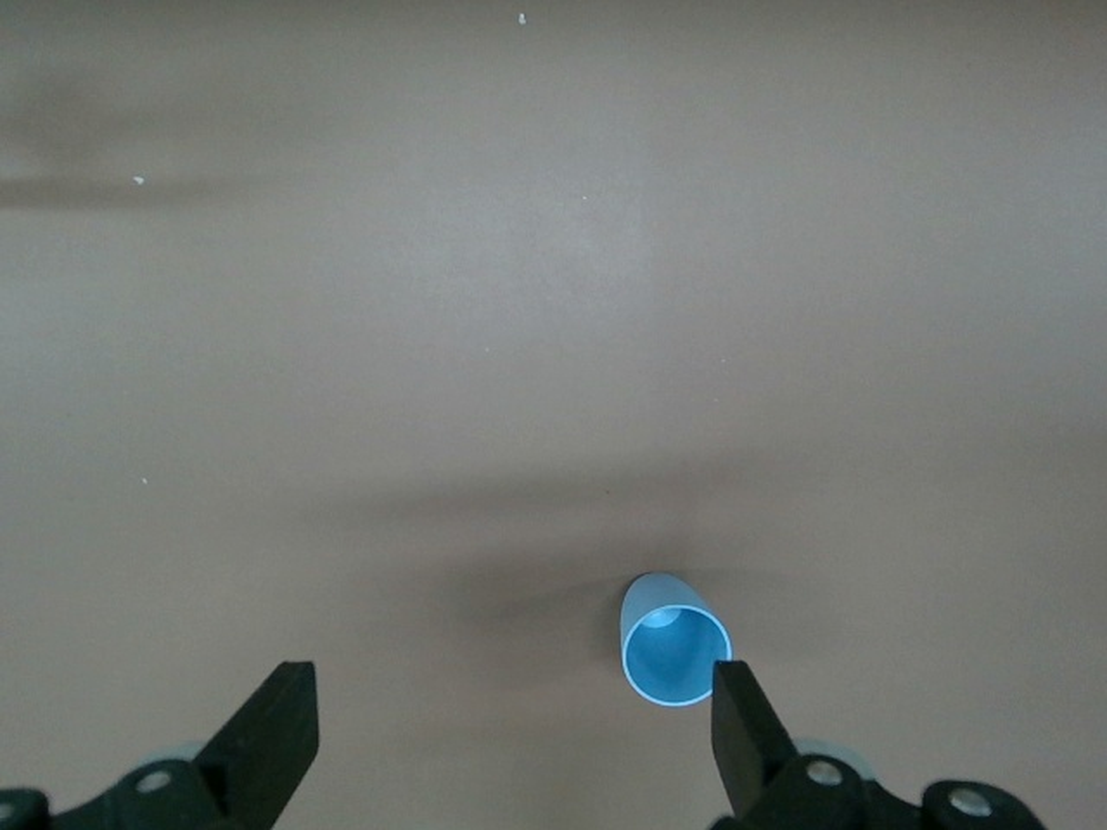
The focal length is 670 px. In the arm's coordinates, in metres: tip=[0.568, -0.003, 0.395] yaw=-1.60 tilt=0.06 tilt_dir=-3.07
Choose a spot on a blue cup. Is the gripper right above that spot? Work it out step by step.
Blue cup: pixel (671, 644)
Spot straight below the gripper: (544, 427)
Gap right in the image ~ 0.103 m
Gap up in the image ~ -0.183 m
Image right, in the arm's axes = (cos(yaw), sin(yaw)) = (cos(-1.60), sin(-1.60)) = (-0.029, -1.000)
Image up, in the arm's axes = (-sin(yaw), cos(yaw)) = (1.000, -0.029)
Move = gap right * image right + gap up * image up = 0.103 * (-0.029, -1.000) + (-0.183) * (1.000, -0.029) = (-0.186, -0.098) m
Goal = tip + move = (0.568, -0.003) + (-0.186, -0.098) = (0.382, -0.101) m
Distance to move = sqrt((-0.186)**2 + (-0.098)**2) = 0.210 m
Lined up (within 0.02 m)? 0.210 >= 0.02, so no
